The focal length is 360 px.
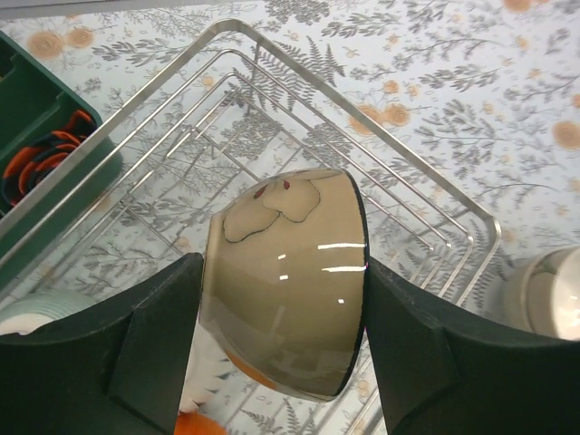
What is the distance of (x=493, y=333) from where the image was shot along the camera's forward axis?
0.233ft

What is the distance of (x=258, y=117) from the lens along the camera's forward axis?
0.415m

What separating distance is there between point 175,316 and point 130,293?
1.8 centimetres

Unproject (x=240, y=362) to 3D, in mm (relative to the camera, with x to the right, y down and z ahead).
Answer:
(-18, 60, 150)

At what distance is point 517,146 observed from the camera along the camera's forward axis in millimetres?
434

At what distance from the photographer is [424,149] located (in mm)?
423

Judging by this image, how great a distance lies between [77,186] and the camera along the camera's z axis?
0.298 m

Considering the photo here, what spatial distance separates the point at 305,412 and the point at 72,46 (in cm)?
48.5

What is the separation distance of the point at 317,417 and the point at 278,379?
0.813 feet

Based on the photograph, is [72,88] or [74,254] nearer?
[74,254]

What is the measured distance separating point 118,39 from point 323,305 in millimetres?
439

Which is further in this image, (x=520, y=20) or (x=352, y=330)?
(x=520, y=20)

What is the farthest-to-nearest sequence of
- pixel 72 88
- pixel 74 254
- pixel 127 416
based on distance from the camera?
pixel 72 88
pixel 74 254
pixel 127 416

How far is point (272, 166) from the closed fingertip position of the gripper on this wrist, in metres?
0.266

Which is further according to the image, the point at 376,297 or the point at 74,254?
the point at 74,254

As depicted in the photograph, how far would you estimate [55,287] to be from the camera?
35.7 cm

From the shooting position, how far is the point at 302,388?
14.3 centimetres

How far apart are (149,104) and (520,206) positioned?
451 millimetres

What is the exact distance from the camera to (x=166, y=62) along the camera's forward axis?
0.421 meters

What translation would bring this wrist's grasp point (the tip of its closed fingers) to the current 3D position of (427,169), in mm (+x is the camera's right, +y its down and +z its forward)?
(123, -61, 148)

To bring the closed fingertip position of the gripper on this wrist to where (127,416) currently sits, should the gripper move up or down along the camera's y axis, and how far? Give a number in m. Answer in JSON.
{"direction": "down", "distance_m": 0.026}

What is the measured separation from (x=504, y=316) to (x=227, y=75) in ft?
1.373

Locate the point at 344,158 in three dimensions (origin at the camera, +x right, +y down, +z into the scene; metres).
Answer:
(0.071, -0.072, 0.410)

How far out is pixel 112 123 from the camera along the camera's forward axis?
28.7 centimetres

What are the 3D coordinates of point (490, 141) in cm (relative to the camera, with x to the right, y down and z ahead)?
(25.5, -9.7, 43.2)

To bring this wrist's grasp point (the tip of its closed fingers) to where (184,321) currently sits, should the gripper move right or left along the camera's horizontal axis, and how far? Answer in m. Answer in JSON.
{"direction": "left", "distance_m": 0.033}

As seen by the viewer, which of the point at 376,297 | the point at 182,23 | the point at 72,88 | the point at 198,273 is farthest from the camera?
the point at 182,23
